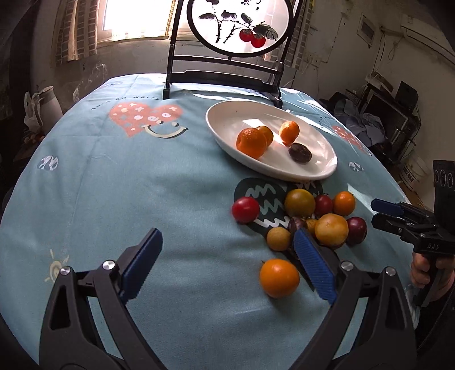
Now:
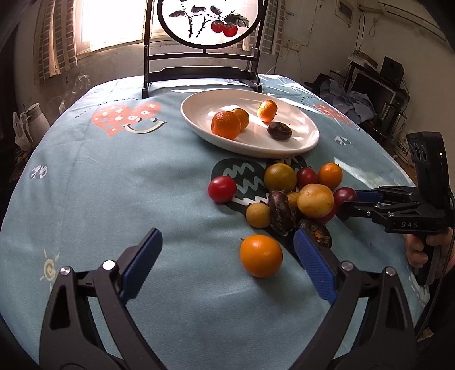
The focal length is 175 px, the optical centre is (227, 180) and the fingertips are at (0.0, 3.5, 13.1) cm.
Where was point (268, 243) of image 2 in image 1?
[287, 267]
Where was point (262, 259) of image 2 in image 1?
[279, 281]
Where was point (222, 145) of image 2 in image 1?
[246, 162]
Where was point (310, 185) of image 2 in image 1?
[328, 214]
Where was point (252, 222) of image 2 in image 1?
[272, 245]
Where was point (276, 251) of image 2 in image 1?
[293, 275]
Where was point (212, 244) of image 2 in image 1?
[233, 264]
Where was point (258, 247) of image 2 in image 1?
[280, 272]
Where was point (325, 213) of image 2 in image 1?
[339, 242]
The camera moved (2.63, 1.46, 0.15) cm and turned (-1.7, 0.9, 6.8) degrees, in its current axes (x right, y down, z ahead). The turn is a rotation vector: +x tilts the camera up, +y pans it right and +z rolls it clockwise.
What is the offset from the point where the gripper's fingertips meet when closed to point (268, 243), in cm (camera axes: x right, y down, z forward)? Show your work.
Match in image 1: (287, 267)
Lens distortion: too large to triangulate
Estimated depth ≈ 13.1 cm
Right of the camera ≈ 3.3 cm
Down from the camera ≈ 5.0 cm
Offset = (right, down, depth) - fingertips = (3.3, 5.0, 13.1) - (0.0, 3.5, 13.1) = (3.3, 1.5, 0.0) cm
Is that point where the fingertips would close? maybe
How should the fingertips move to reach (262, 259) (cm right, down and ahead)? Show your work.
Match in image 1: (279, 281)
Lens distortion: too large to triangulate
Estimated depth ≈ 12.2 cm
Right of the camera ≈ 2.6 cm
Down from the camera ≈ 6.0 cm
Offset = (right, down, depth) - fingertips = (2.6, 6.0, 12.2) - (0.0, 3.5, 13.1) = (2.6, 2.5, -0.9) cm
Is that point where the fingertips would close? no
